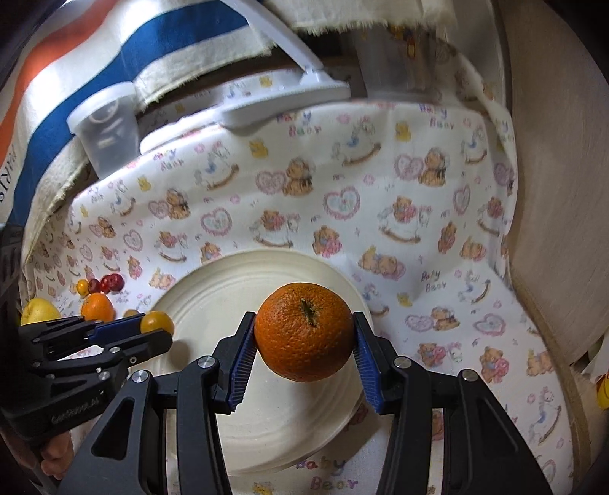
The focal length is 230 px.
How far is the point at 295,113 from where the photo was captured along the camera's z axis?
0.174 metres

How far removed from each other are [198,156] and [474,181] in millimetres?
282

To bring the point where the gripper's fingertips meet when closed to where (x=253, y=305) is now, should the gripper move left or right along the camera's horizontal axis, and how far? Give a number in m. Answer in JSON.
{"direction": "left", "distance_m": 0.047}

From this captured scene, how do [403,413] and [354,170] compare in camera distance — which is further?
[354,170]

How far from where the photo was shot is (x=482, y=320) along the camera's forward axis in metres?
0.169

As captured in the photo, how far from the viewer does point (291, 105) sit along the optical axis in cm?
17.1

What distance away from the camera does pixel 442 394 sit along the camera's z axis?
5.9 cm

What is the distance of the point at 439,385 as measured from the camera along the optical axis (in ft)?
0.209

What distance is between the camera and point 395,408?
61 millimetres

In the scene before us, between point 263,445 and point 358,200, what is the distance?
0.218m

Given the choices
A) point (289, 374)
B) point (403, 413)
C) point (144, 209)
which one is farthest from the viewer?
point (144, 209)

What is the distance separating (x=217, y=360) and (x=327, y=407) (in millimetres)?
84

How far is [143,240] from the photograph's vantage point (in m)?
0.247

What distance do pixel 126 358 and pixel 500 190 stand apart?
368 millimetres

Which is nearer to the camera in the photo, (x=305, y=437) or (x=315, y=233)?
(x=305, y=437)

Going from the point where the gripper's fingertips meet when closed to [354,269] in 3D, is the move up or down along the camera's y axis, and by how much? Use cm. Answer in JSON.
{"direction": "up", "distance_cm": 2.4}

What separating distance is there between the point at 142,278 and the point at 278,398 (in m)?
0.251

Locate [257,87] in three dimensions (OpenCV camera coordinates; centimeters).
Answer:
(-6.1, -21.9, 24.0)

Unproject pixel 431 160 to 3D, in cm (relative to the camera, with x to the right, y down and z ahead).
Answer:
(12.0, -9.2, 18.4)

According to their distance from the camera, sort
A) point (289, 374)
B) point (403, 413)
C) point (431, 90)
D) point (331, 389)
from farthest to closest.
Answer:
point (431, 90)
point (331, 389)
point (289, 374)
point (403, 413)

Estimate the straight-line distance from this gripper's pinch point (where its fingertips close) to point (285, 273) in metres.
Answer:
0.092

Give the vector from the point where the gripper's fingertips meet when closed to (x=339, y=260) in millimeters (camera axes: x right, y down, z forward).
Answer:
(35, -33, 115)

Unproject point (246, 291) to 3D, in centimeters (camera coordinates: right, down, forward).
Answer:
(-5.6, 3.2, 21.6)

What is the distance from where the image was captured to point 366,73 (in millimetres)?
180

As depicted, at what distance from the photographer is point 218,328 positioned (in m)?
0.188

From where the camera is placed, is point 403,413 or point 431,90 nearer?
point 403,413

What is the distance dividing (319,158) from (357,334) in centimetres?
15.8
